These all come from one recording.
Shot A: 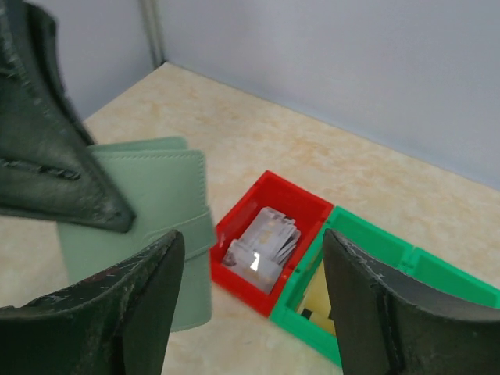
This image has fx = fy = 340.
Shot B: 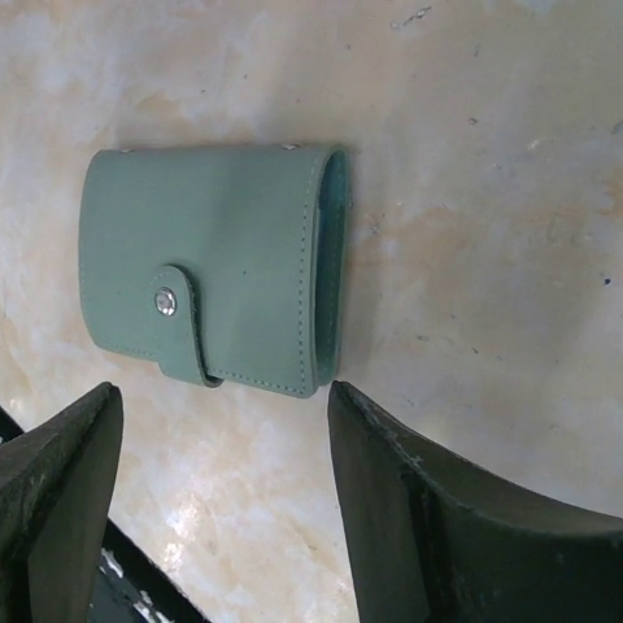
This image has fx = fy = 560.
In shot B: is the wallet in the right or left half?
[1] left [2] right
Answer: 1
